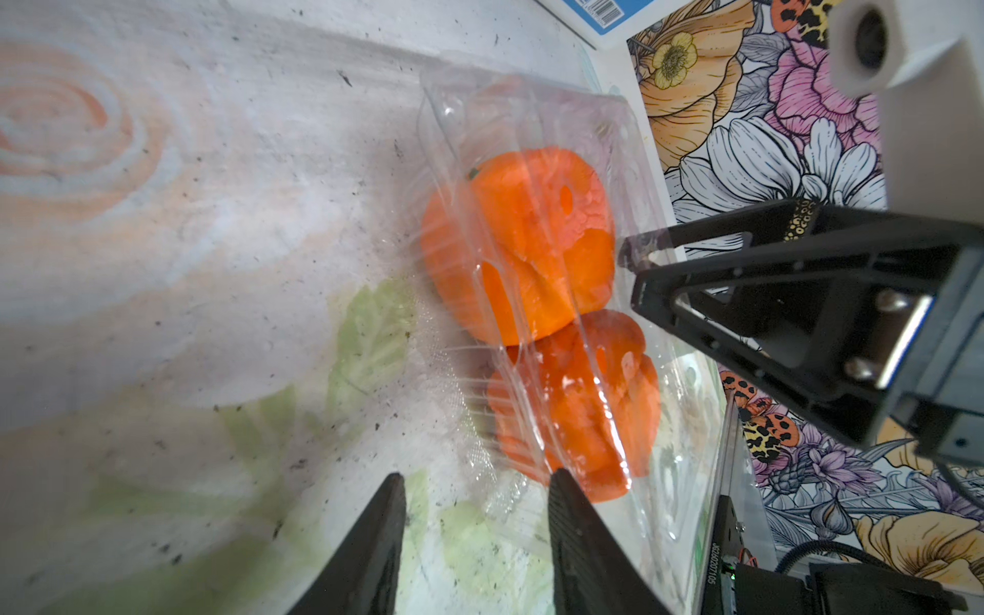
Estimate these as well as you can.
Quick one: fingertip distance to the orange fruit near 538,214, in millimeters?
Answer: 88 mm.
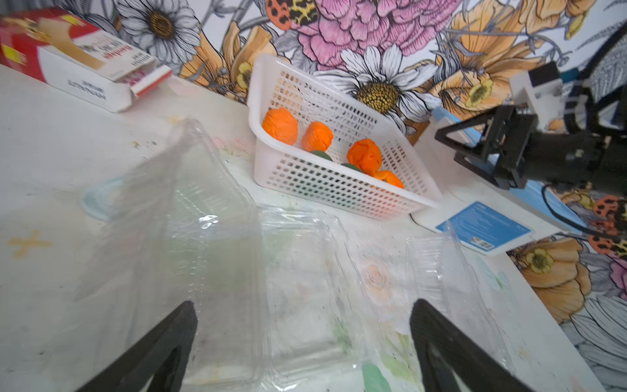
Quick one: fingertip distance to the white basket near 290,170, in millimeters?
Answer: 217 mm.
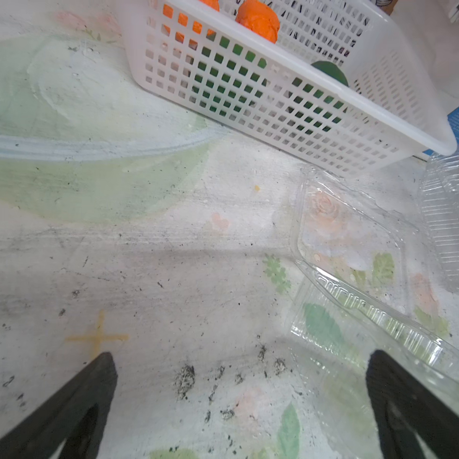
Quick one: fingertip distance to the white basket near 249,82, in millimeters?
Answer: 201 mm.
